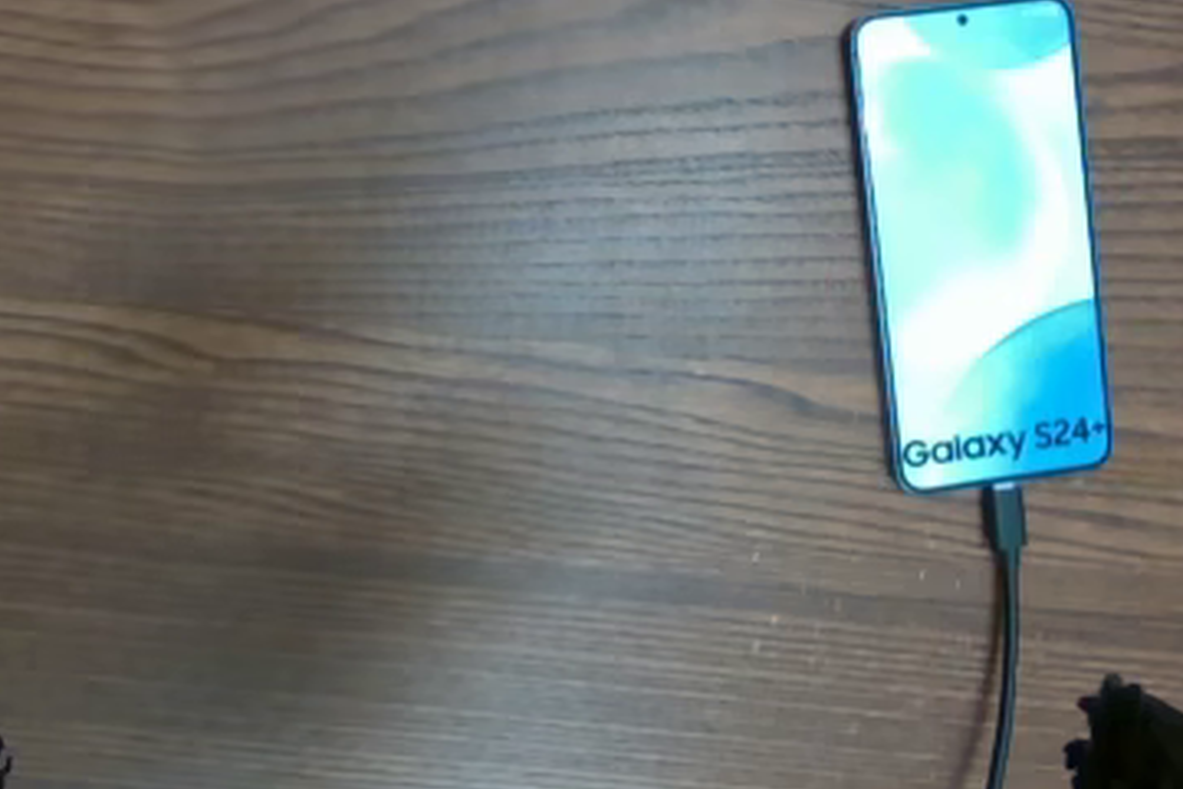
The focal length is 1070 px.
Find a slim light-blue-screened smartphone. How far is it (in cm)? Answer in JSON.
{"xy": [964, 70], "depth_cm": 34.4}
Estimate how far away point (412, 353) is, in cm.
34.6
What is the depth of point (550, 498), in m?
0.352
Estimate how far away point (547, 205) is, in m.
0.345
